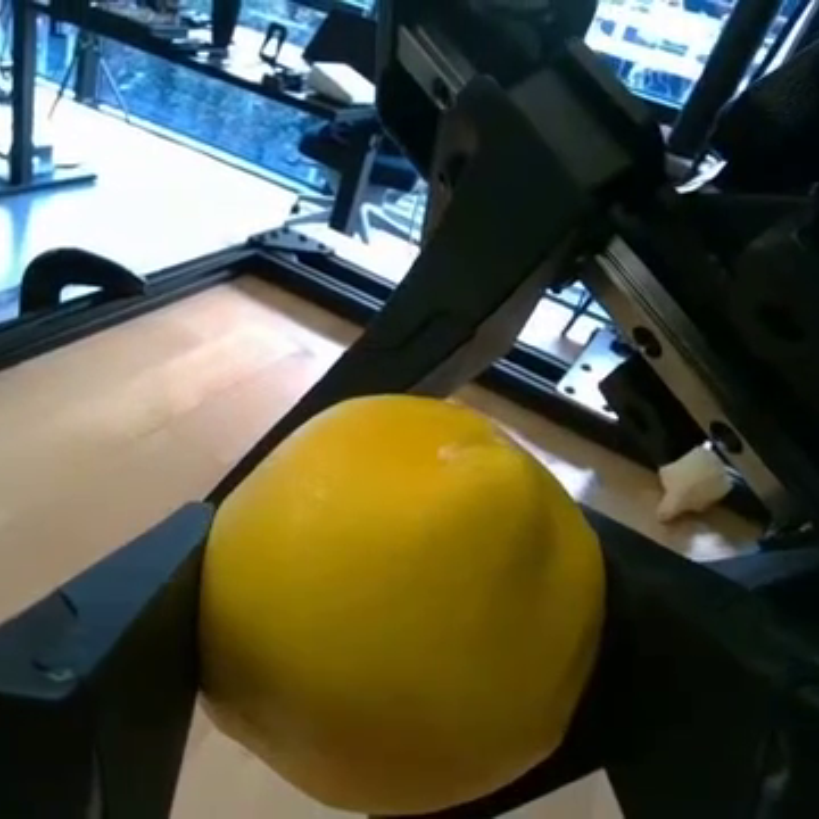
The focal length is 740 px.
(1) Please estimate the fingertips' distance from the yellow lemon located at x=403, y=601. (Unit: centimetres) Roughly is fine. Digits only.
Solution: 3
